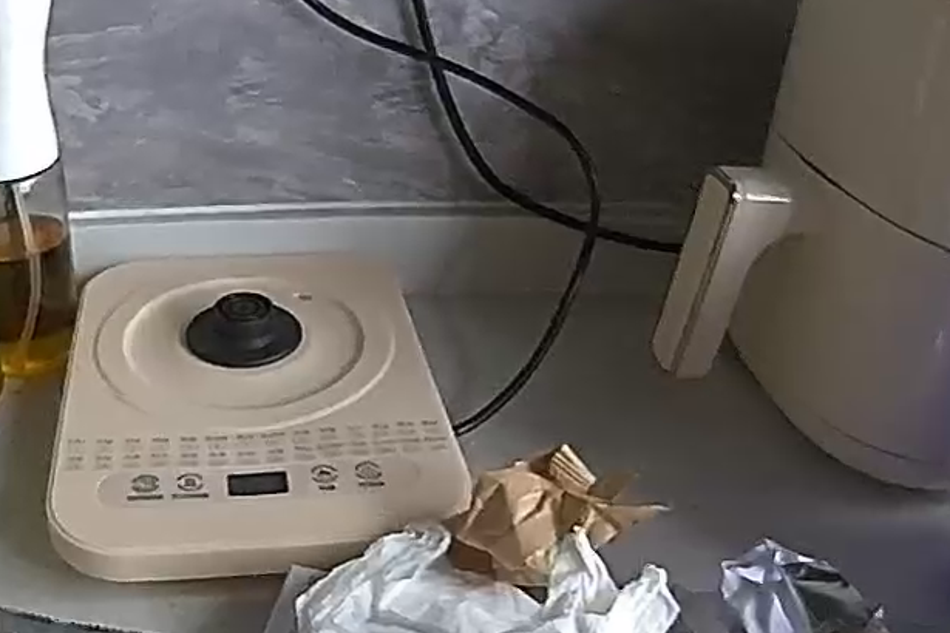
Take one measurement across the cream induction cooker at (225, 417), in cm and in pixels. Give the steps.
True size ≈ 17.3 cm
Edge pixels: (55, 424), (446, 408)
Size in pixels = sqrt((446 - 55)^2 + (424 - 408)^2) = 391 px
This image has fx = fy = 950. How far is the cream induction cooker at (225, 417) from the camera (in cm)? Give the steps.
Depth = focal length * true size / size in pixels = 950 * 17.3 / 391 = 42.0 cm
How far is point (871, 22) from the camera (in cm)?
37.6
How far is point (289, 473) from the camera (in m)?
0.382
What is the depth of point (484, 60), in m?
0.503
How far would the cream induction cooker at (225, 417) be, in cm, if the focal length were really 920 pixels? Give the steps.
Depth = focal length * true size / size in pixels = 920 * 17.3 / 391 = 40.7 cm
